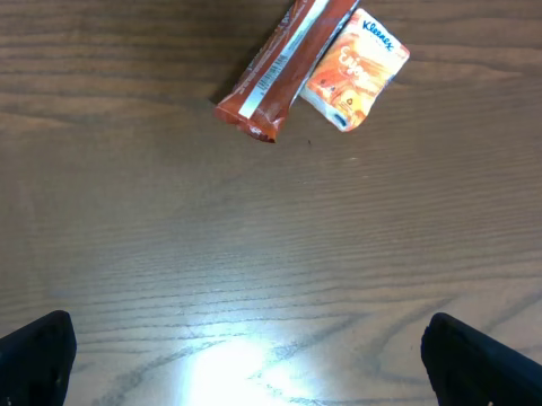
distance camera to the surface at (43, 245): 25.9 cm
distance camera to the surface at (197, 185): 27.9 cm
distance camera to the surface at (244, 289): 28.8 cm
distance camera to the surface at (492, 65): 32.4 cm
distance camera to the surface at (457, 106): 31.9 cm
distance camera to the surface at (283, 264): 29.3 cm
